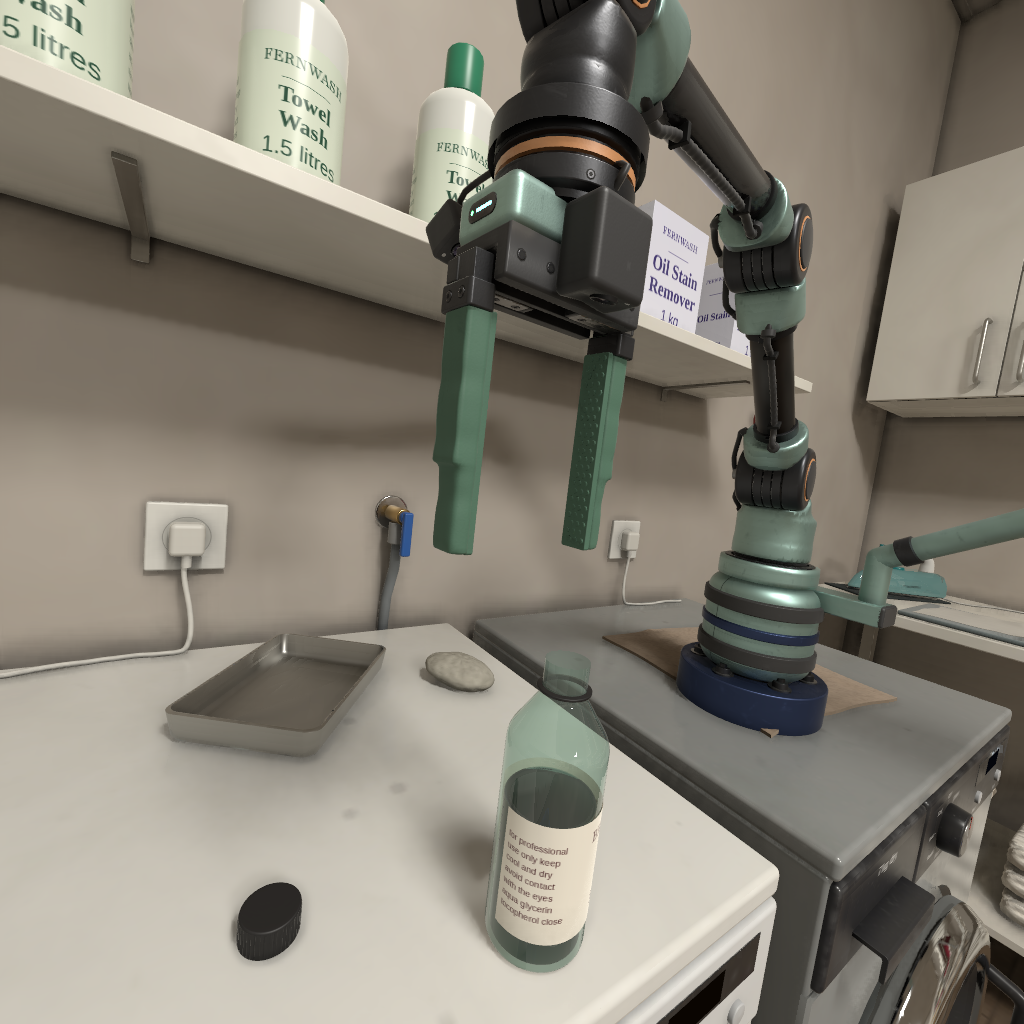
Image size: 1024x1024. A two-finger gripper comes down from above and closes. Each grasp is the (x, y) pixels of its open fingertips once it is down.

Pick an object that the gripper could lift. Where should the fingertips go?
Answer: [[211, 942], [320, 914]]

